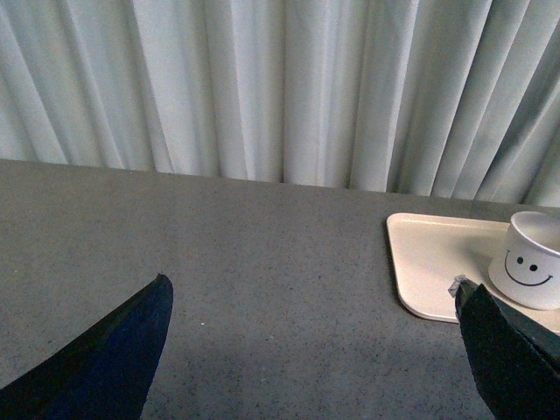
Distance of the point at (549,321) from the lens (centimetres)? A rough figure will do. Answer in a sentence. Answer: Along the camera's viewing axis, the point at (549,321) is 40 cm out.
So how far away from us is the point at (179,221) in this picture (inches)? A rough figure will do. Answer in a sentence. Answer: The distance from the camera to the point at (179,221) is 23 in.
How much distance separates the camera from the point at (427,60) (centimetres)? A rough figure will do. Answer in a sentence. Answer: The estimated depth of the point at (427,60) from the camera is 56 cm.
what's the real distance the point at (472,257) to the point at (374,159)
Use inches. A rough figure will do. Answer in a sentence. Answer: From the point at (472,257) to the point at (374,159) it is 10 in.
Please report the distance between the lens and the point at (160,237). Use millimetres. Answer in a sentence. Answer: The camera sees the point at (160,237) at a depth of 540 mm.
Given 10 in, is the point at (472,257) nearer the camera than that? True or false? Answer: False
